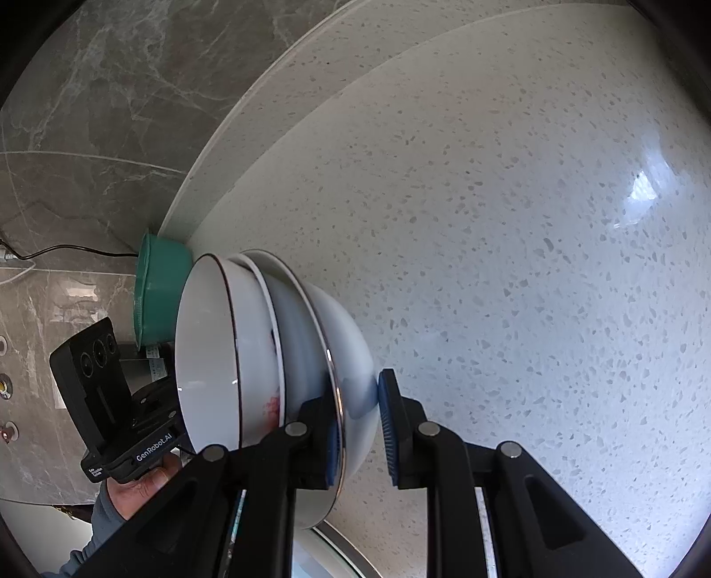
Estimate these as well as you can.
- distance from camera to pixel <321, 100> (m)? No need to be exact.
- 0.22 metres
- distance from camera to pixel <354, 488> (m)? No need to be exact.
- 0.18 metres
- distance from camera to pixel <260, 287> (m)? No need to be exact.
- 0.11 metres
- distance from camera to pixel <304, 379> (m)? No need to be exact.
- 0.10 metres
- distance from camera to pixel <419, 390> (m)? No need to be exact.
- 0.16 metres
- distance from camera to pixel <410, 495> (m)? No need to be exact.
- 0.15 metres
